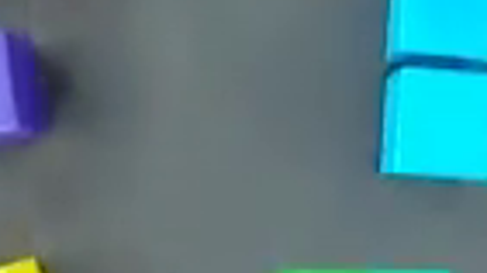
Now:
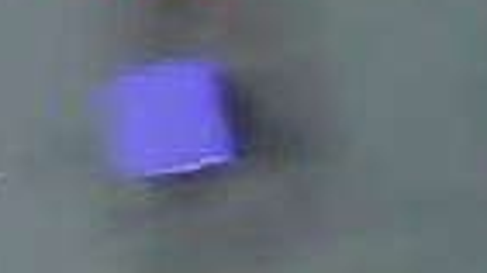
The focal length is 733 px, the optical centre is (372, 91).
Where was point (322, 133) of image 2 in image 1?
[129, 98]
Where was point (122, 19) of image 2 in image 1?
out of view
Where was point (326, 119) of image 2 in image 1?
[133, 85]
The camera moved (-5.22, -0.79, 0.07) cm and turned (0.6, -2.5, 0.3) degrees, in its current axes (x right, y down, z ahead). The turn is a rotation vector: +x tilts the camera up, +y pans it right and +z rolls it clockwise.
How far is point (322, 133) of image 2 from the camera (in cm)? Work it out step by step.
Same point in image 1: (129, 98)
Lens distortion: too large to triangulate
Depth by eye: about 22.9 cm
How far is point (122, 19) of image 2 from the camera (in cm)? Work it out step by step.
Same point in image 1: out of view, so can't triangulate
Depth by eye: about 22.8 cm
